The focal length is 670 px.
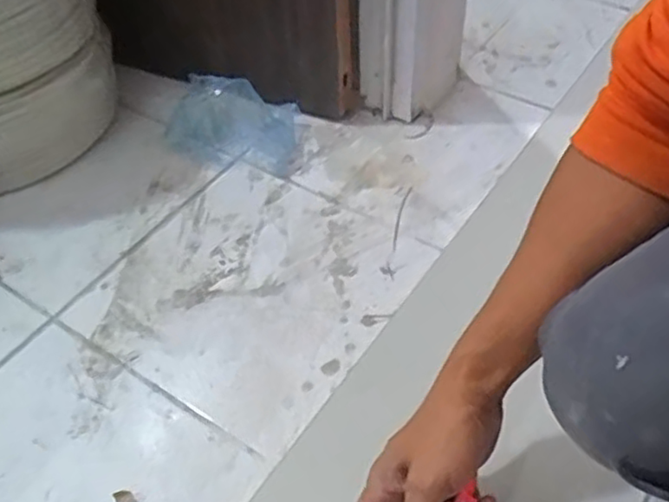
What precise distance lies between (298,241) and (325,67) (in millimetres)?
234

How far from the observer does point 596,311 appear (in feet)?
1.18

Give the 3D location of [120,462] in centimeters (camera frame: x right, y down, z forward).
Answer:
(-18.9, 18.7, 58.7)

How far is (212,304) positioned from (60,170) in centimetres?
30.2

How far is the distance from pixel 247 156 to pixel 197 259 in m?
0.17

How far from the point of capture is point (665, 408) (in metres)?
0.33

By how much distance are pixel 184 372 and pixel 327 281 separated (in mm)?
175

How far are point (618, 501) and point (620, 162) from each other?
11.89 inches

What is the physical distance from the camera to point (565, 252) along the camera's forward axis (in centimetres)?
44.0

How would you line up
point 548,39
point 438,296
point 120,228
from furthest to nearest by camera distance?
point 548,39
point 120,228
point 438,296

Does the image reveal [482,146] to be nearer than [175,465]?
No

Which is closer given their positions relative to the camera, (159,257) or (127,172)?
(159,257)

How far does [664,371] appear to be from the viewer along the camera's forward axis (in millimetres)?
326

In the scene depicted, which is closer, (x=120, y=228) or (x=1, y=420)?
(x=1, y=420)

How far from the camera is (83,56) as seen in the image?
785mm

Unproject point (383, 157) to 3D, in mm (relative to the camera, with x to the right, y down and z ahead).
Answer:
(61, -116, 841)

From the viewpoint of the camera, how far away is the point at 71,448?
1.961 ft

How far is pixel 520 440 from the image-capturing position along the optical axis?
1.889 ft

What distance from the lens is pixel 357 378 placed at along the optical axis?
2.063 feet

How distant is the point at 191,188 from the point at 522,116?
0.43 m

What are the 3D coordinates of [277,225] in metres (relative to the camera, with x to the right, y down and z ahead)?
(-0.065, -0.028, 0.770)

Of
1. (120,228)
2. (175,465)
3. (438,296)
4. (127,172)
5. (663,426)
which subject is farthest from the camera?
(127,172)

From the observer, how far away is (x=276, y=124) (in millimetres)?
856
